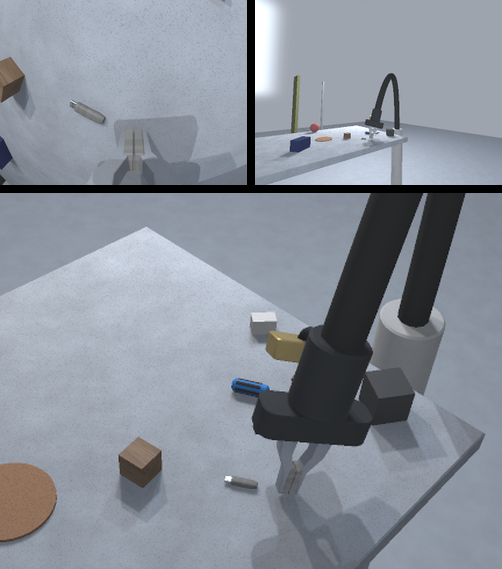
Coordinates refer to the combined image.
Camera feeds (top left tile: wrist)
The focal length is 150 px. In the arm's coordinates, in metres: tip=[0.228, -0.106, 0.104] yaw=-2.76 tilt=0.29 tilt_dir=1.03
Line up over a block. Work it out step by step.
Block: pixel (5, 78)
Spot straight below the gripper: (135, 132)
Offset right in the picture ~ -0.135 m
Offset up in the picture ~ 0.053 m
Picture right, in the arm's axes = (cos(yaw), sin(yaw)) = (cos(-2.76), sin(-2.76)) = (-0.928, -0.372)
Picture up, in the arm's axes = (-sin(yaw), cos(yaw)) = (0.372, -0.928)
Move = offset right * picture right + offset up * picture up = -0.135 * (-0.928, -0.372) + 0.053 * (0.372, -0.928) = (0.145, 0.001) m
New position = tip + move = (0.228, -0.106) + (0.145, 0.001) = (0.373, -0.105) m
Distance to move = sqrt(0.145**2 + 0.001**2) = 0.145 m
Already lined up (within 0.02 m)? 0.145 >= 0.02, so no
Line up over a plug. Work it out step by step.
Plug: pixel (87, 111)
Spot straight below the gripper: (135, 132)
Offset right in the picture ~ -0.043 m
Offset up in the picture ~ 0.020 m
Picture right, in the arm's axes = (cos(yaw), sin(yaw)) = (cos(-2.76), sin(-2.76)) = (-0.928, -0.372)
Picture up, in the arm's axes = (-sin(yaw), cos(yaw)) = (0.372, -0.928)
Move = offset right * picture right + offset up * picture up = -0.043 * (-0.928, -0.372) + 0.020 * (0.372, -0.928) = (0.047, -0.003) m
New position = tip + move = (0.228, -0.106) + (0.047, -0.003) = (0.275, -0.109) m
Distance to move = sqrt(0.047**2 + (-0.003)**2) = 0.047 m
Already lined up (within 0.02 m)? 0.047 >= 0.02, so no
